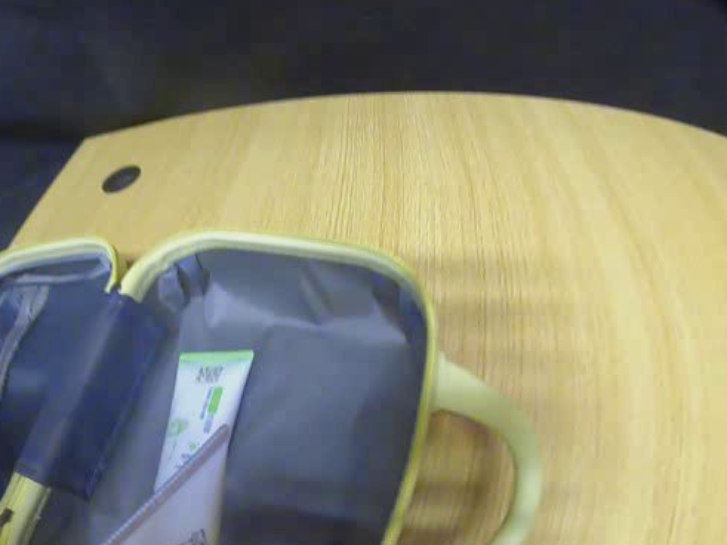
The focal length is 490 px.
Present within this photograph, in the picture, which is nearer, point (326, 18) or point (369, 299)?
point (369, 299)

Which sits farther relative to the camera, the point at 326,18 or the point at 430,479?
the point at 326,18

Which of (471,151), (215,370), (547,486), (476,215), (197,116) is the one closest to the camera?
(547,486)

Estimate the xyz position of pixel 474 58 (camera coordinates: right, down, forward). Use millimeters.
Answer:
(148, -260, 464)

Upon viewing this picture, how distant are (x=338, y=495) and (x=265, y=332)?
0.14m

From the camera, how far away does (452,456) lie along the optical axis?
0.915 feet

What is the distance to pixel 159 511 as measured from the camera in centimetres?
8.9

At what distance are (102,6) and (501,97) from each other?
1.446 feet

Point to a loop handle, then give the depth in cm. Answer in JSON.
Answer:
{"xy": [481, 485], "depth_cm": 26.6}

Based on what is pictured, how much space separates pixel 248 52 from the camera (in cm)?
47.3

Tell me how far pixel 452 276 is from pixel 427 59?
282mm

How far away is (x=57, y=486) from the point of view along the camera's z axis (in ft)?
0.68

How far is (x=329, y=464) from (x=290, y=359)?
0.287 ft

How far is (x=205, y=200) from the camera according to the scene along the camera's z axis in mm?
467

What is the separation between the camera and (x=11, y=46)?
1.330ft

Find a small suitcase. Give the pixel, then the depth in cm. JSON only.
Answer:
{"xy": [156, 410], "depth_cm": 28.6}

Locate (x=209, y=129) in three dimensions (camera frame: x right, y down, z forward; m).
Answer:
(-0.171, -0.206, 0.551)

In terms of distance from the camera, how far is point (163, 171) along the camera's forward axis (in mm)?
514

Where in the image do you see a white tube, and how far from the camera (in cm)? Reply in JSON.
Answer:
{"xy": [171, 544], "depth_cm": 9.2}

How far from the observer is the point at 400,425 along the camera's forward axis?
274 mm

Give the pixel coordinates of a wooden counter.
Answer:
[616,381]
